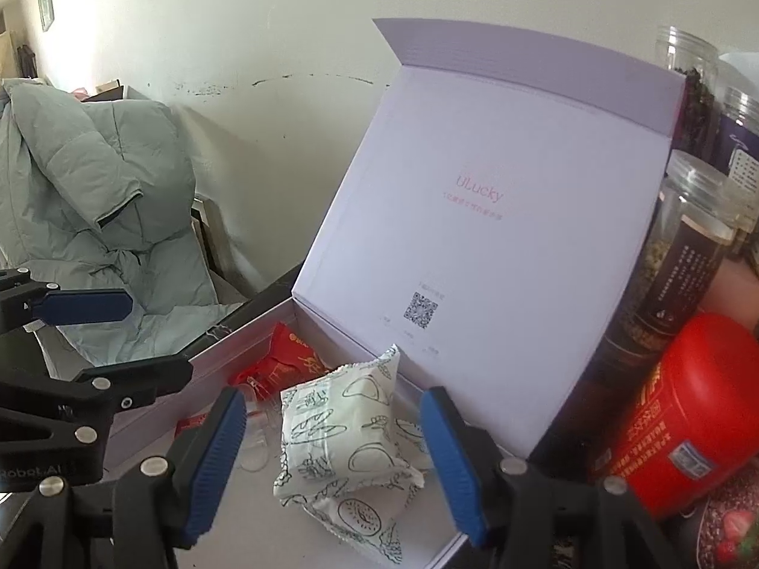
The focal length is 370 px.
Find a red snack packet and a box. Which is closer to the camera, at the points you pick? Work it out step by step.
Red snack packet: at (290, 362), depth ≈ 27.5 cm
Box: at (481, 234), depth ≈ 22.2 cm
Comparison: 22.2 < 27.5
Closer: box
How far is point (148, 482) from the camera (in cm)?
6.7
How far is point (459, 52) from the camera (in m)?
0.215
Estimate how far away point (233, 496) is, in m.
0.239
